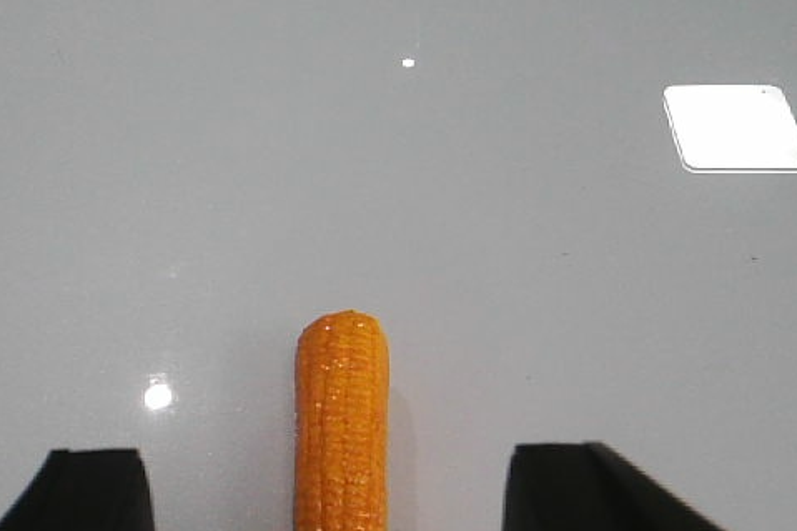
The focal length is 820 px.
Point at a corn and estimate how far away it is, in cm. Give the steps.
Location: (340, 363)
Opposite edges: (297, 466), (385, 467)
Span in the image = sqrt((385 - 297)**2 + (467 - 466)**2) = 88 px
Real span ~ 3.7 cm
Distance = focal length * real span / span in the image = 820 * 3.7 / 88 = 34.5 cm
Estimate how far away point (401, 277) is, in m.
0.45
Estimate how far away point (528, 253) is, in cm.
45.4
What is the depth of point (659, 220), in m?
0.46
